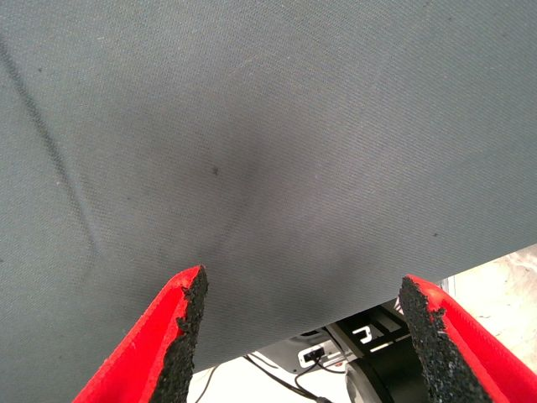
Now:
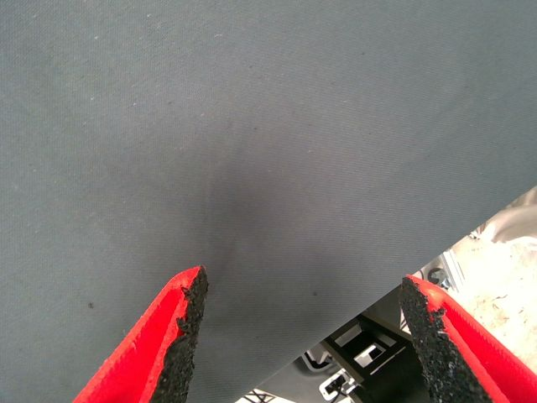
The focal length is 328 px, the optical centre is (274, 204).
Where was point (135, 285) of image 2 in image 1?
[266, 168]
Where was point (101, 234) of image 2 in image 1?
[251, 94]
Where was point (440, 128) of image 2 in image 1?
out of view
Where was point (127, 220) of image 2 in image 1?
[284, 86]
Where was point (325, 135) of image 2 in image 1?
[511, 60]
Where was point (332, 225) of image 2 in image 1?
[477, 167]
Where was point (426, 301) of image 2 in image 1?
on the gripper
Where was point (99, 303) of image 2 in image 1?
[223, 176]
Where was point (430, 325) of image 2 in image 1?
on the gripper
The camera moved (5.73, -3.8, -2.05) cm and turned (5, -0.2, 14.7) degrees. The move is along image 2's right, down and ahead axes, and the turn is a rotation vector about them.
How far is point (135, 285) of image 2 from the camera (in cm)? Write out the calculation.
Same point in image 1: (266, 168)
Lens distortion: small
Without the rotation = (266, 168) rotated by (-5, 0.2, -14.7) degrees = (262, 199)
Shift in x = 262 − 135 = 127 px
Pixels from centre = 262 − 274 = -12 px
Depth = (focal length × move right − pixels from centre × move ahead) / shift = (328 × 5.73 − (-12) × (-2.05)) / 127 = (1879.44 − 24.6) / 127 = 1854.84 / 127 = 14.6 cm
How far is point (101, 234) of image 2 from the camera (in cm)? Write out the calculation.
Same point in image 1: (251, 94)
Lens distortion: small
Without the rotation = (251, 94) rotated by (-5, 0.2, -14.7) degrees = (230, 134)
Shift in x = 230 − 101 = 129 px
Pixels from centre = 230 − 274 = -44 px
Depth = (focal length × move right − pixels from centre × move ahead) / shift = (328 × 5.73 − (-44) × (-2.05)) / 129 = (1879.44 − 90.2) / 129 = 1789.24 / 129 = 13.9 cm
